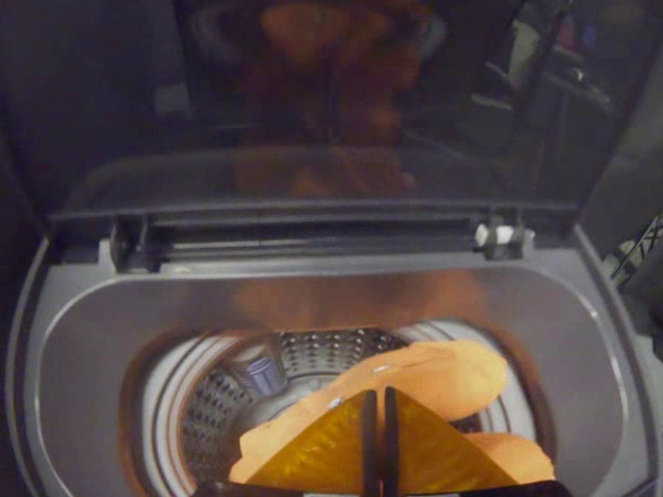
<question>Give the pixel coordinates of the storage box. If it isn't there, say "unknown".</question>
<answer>unknown</answer>
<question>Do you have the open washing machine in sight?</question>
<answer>Yes</answer>
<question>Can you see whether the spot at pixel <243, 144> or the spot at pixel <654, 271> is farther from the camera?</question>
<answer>the spot at pixel <654, 271></answer>
